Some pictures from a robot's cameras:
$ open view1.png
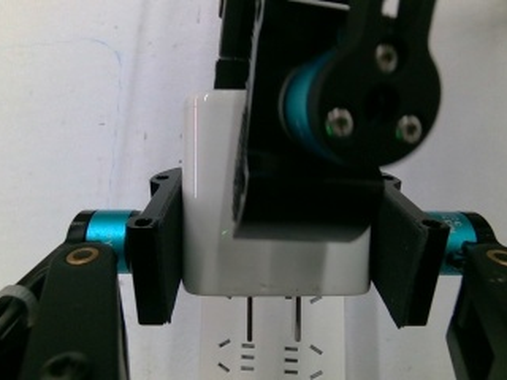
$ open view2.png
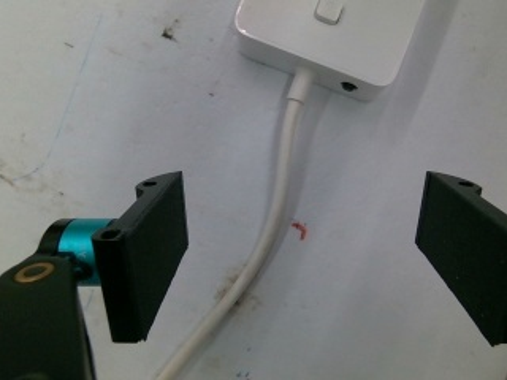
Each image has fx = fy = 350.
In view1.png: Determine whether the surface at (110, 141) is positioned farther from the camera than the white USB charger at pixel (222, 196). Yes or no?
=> Yes
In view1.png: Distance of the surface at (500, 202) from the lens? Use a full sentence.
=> The range from the camera to the surface at (500, 202) is 0.230 meters.
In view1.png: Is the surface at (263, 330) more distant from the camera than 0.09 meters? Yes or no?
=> Yes
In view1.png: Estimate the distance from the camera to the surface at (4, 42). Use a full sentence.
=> The surface at (4, 42) lies at roughly 0.295 meters from the camera.
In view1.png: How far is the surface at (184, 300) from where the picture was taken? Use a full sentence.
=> The distance between the camera and the surface at (184, 300) comes out to 0.242 meters.
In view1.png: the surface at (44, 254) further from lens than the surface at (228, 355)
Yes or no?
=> Yes
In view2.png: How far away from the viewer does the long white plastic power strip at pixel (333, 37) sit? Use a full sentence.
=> From the lens, the long white plastic power strip at pixel (333, 37) is about 0.167 meters away.
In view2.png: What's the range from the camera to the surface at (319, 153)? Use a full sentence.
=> The picture puts the surface at (319, 153) at a depth of 0.197 meters.
